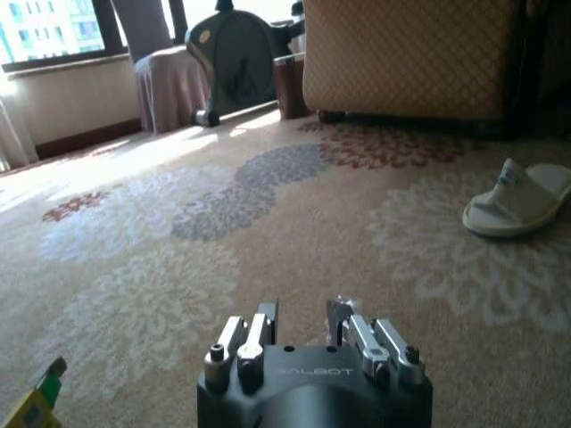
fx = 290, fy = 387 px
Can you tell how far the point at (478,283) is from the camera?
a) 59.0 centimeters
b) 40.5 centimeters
b

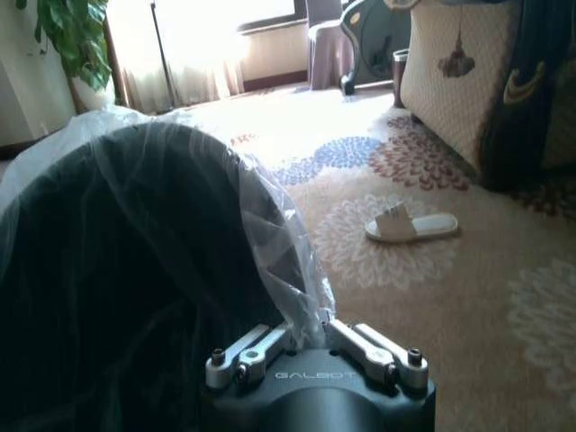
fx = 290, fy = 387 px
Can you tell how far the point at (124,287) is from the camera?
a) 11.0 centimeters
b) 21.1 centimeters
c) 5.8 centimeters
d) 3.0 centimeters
b

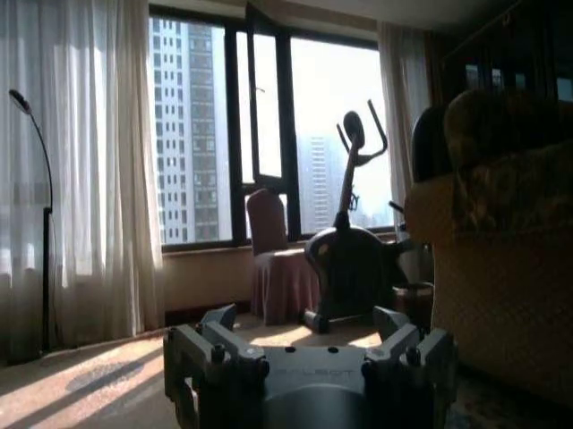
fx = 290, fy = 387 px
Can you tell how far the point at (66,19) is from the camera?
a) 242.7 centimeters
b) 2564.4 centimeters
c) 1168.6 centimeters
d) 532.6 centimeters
a

